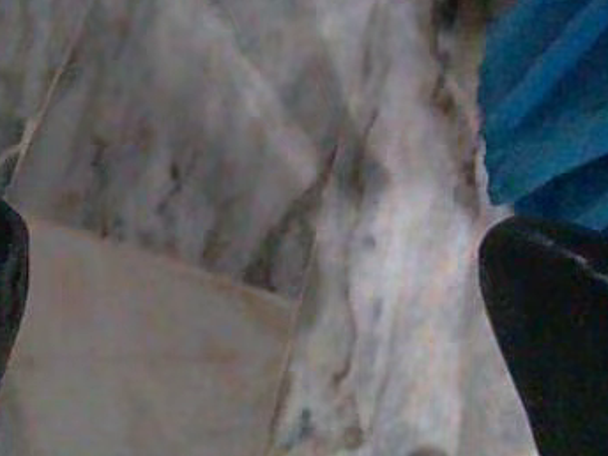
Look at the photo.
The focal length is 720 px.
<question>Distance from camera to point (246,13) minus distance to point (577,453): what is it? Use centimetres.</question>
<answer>roughly 69.9 centimetres</answer>
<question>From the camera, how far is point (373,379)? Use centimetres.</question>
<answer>roughly 70.2 centimetres</answer>
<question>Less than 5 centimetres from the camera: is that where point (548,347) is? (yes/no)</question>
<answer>no</answer>
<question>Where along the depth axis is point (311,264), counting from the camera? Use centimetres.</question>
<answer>roughly 71.9 centimetres</answer>
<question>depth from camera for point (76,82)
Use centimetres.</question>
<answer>roughly 71.4 centimetres</answer>
